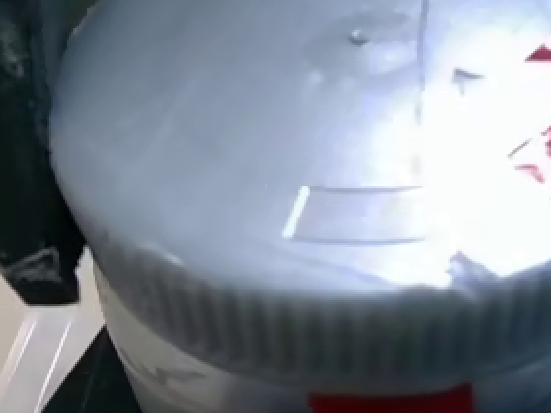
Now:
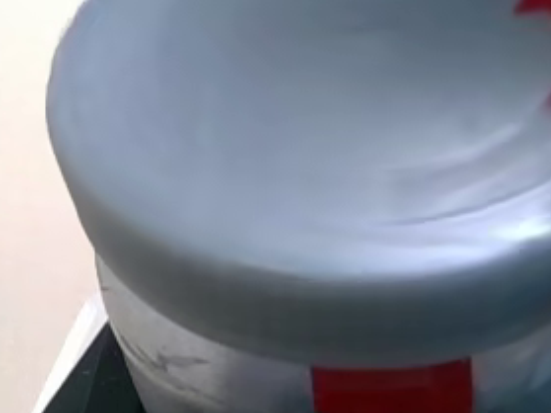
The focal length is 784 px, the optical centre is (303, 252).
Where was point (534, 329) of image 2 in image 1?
on the gripper
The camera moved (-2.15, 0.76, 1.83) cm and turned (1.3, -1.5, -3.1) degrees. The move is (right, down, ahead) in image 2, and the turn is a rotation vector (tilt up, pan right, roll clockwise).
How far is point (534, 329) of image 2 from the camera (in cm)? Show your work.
Match in image 1: it moves with the camera, so can't triangulate
Estimated depth ≈ 6.8 cm
